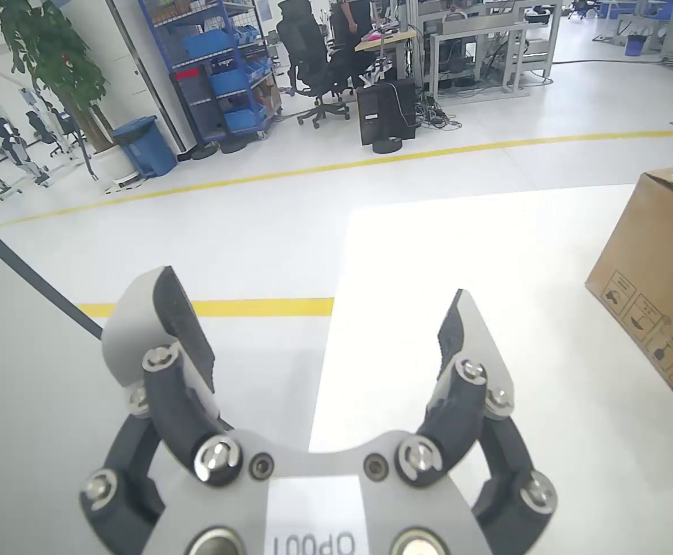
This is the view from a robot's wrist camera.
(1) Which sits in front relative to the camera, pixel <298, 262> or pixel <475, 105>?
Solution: Pixel <298, 262>
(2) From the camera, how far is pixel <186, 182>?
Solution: About 2.46m
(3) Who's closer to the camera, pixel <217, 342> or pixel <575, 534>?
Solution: Pixel <575, 534>
